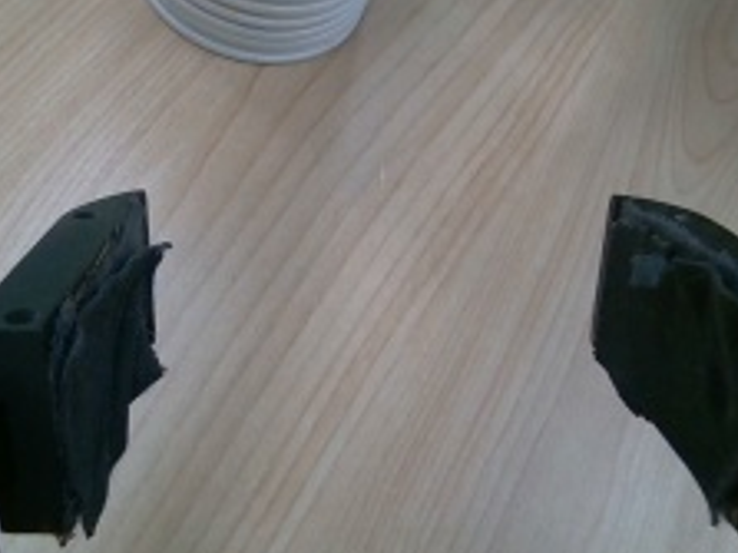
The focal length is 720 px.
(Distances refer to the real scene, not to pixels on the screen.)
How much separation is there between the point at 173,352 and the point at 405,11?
13.2 cm

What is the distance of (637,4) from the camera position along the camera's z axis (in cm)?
25.9

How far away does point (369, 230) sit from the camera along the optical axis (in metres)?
0.195

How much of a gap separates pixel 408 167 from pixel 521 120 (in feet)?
0.143

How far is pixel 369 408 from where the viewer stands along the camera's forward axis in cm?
17.7

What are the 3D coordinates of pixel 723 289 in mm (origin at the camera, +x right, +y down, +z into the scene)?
(39, 1, 83)

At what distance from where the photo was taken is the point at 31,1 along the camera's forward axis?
0.190 metres

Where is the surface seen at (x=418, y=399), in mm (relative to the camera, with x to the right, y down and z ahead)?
(12, 30, 182)

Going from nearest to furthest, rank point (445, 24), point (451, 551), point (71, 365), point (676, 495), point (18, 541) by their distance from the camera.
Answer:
1. point (71, 365)
2. point (18, 541)
3. point (451, 551)
4. point (676, 495)
5. point (445, 24)

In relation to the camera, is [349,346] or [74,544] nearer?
[74,544]

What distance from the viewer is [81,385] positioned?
2.92 inches

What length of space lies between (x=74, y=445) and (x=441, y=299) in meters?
0.131

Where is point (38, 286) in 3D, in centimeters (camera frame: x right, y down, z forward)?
(-3.5, 0.1, 7.3)

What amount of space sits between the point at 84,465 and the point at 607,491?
0.147 m

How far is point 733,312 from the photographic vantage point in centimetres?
8.1

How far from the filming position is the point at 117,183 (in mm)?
179

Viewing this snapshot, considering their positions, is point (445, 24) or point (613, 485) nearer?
point (613, 485)

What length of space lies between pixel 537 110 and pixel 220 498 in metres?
0.149

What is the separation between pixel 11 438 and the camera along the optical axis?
0.226ft

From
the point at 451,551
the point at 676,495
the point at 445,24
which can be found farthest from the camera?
the point at 445,24

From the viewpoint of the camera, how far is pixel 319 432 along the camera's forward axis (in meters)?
0.171

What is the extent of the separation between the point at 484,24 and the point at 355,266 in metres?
0.101
